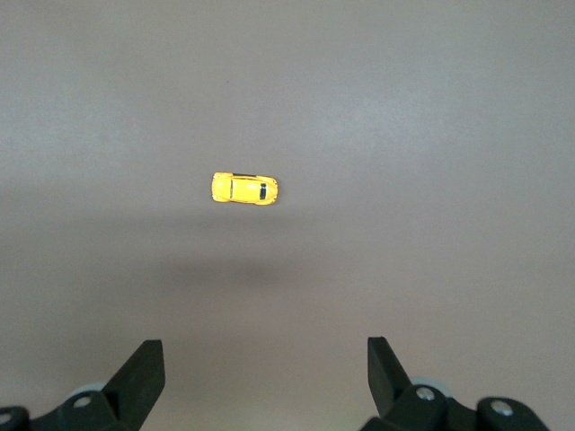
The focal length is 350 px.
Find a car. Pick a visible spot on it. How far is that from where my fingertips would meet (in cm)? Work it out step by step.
Where the fingertips would meet: pixel (266, 343), depth ~ 16.4 cm
Car: pixel (245, 189), depth ~ 55.1 cm
Ahead = object depth - fingertip depth = 55.1 - 16.4 = 38.7 cm
Right of the fingertips ~ -5.9 cm
Down from the fingertips ~ -10.4 cm
Total distance = sqrt(ahead**2 + right**2 + down**2) = sqrt(38.7**2 + (-5.9)**2 + (-10.4)**2) = 40.5 cm
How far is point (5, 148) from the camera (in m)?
0.60
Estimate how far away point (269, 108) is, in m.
0.56
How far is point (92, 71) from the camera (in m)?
0.57
